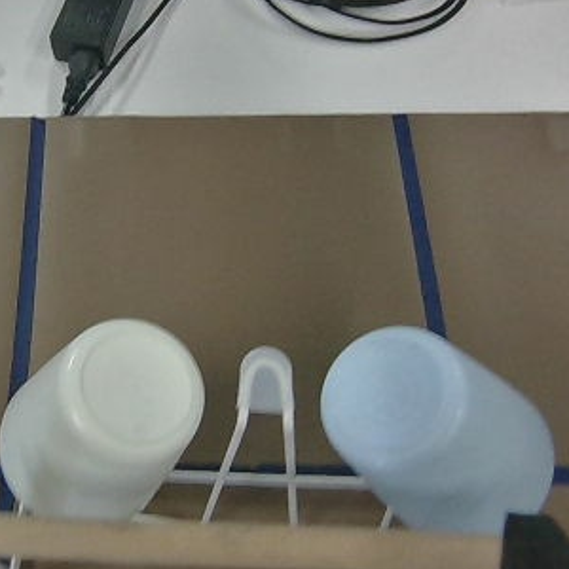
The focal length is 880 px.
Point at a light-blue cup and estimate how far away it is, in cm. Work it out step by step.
Pixel: (448, 442)
Endpoints: (377, 495), (496, 375)
Size in pixels = sqrt((496 - 377)^2 + (495 - 375)^2) = 169 px
Actual size: about 6.7 cm
Depth = focal length * actual size / size in pixels = 880 * 6.7 / 169 = 34.9 cm
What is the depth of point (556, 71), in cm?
68.5
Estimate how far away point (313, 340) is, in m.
0.499
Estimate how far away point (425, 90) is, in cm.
68.1
